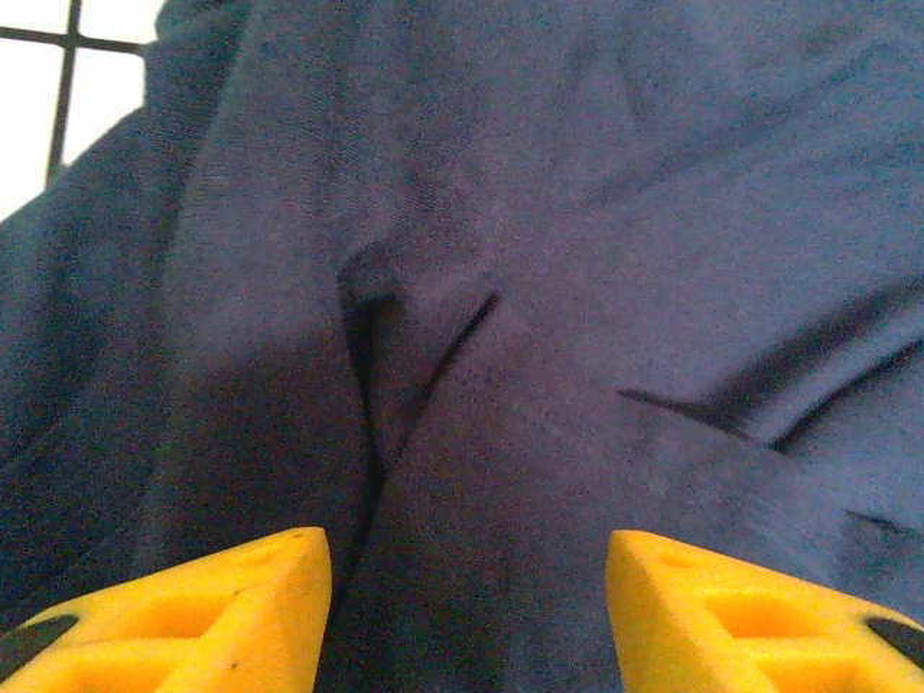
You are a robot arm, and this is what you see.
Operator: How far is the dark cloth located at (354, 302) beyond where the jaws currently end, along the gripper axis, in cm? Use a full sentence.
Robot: Along the gripper's pointing direction, the dark cloth located at (354, 302) lies ahead of the fingertips by 5 cm.
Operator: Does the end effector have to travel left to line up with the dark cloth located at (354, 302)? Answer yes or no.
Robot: Yes
